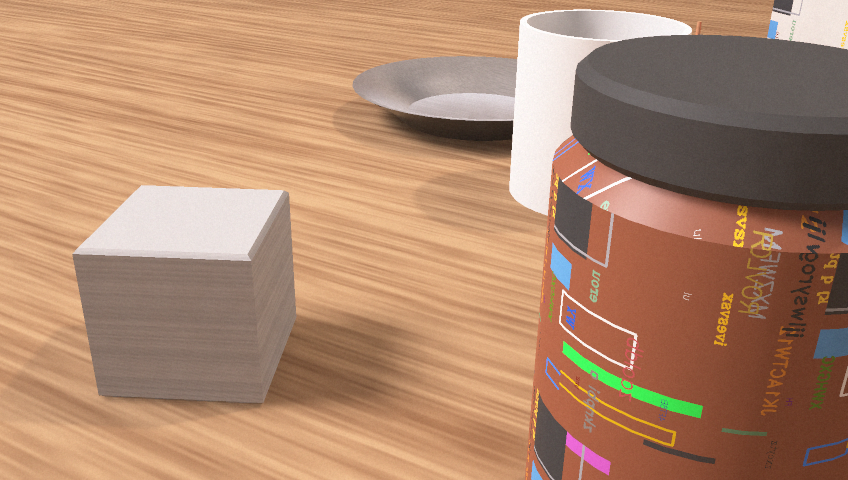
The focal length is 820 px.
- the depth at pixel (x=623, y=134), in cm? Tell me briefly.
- 13.5 centimeters, roughly.
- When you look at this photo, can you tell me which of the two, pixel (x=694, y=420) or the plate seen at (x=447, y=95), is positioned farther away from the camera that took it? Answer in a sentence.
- It would be the plate seen at (x=447, y=95).
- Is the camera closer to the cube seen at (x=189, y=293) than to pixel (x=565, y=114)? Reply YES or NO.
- YES
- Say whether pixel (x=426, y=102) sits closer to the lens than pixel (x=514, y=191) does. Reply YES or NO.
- NO
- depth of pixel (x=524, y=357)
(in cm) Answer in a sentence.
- It's roughly 27.3 centimeters from the lens.
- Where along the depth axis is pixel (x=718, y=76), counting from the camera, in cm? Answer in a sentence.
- It's 14.2 centimeters away.
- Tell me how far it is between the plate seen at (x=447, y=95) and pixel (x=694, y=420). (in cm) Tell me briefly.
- ~43.3 centimeters
